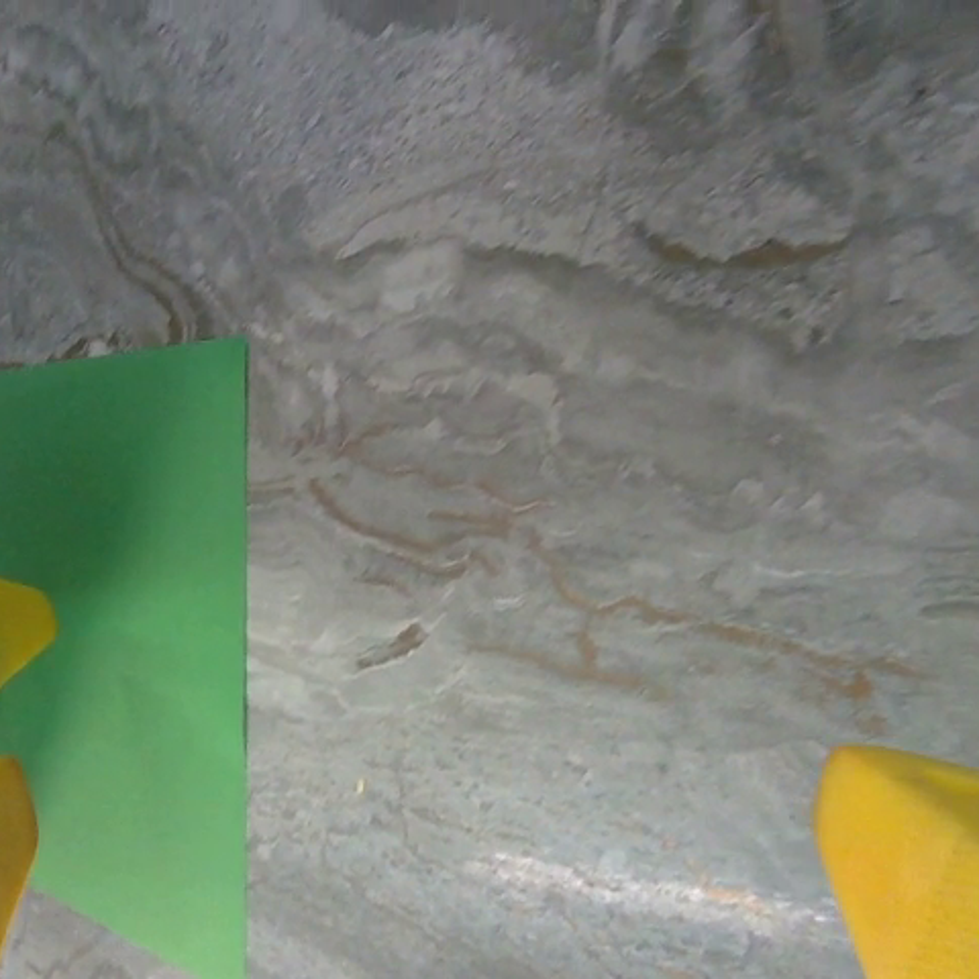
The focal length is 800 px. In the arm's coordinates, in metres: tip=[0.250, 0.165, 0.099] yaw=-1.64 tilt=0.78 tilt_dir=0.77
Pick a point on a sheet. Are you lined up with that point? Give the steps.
Sheet: at (109, 612)
Where the gripper would land if lowered vertically: (671, 677)
Error right in the picture ≈ -0.189 m
Error up in the picture ≈ 0.005 m
Picture right, in the arm's axes = (cos(yaw), sin(yaw)) = (cos(-1.64), sin(-1.64)) = (-0.069, -0.998)
Picture up, in the arm's axes = (-sin(yaw), cos(yaw)) = (0.998, -0.069)
Move = error right · picture right + error up · picture up = -0.189 · (-0.069, -0.998) + 0.005 · (0.998, -0.069) = (0.018, 0.188) m
New position = tip + move = (0.250, 0.165) + (0.018, 0.188) = (0.268, 0.353) m
Length of the move = √(0.018² + 0.188²) = 0.189 m
Lined up (within 0.02 m)? 0.189 ≥ 0.02, so no
